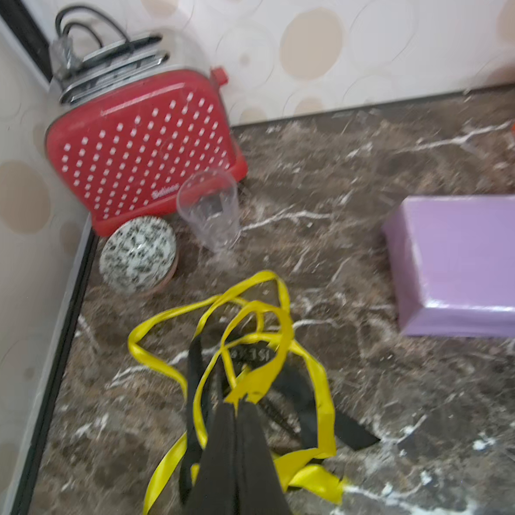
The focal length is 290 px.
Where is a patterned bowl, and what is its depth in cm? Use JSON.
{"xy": [137, 262], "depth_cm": 45.8}
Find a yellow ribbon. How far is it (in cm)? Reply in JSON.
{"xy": [306, 477], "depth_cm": 29.3}
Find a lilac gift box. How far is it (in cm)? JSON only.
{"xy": [480, 281], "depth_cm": 29.1}
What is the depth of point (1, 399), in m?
0.397
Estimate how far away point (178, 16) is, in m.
0.457
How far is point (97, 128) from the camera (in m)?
0.364
